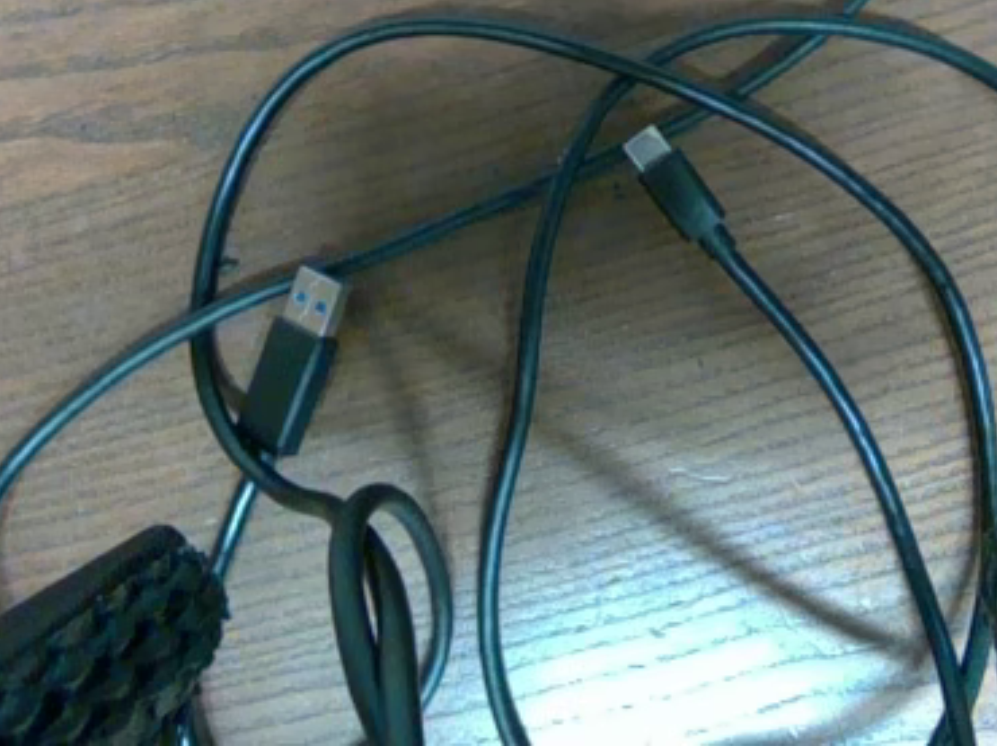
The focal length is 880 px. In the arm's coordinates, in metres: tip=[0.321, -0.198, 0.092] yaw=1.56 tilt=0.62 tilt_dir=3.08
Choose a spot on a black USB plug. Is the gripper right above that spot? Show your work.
Black USB plug: at (295, 367)
Spot straight below the gripper: (571, 491)
Error right in the image: about -0.058 m
Error up in the image: about 0.026 m
Image right, in the arm's axes = (cos(yaw), sin(yaw)) = (cos(1.56), sin(1.56)) = (0.011, 1.000)
Image up, in the arm's axes = (-sin(yaw), cos(yaw)) = (-1.000, 0.011)
Move = error right * image right + error up * image up = -0.058 * (0.011, 1.000) + 0.026 * (-1.000, 0.011) = (-0.027, -0.058) m
New position = tip + move = (0.321, -0.198) + (-0.027, -0.058) = (0.294, -0.256) m
Distance to move = sqrt((-0.027)^2 + (-0.058)^2) = 0.064 m
Lined up (within 0.02 m)? 0.064 >= 0.02, so no
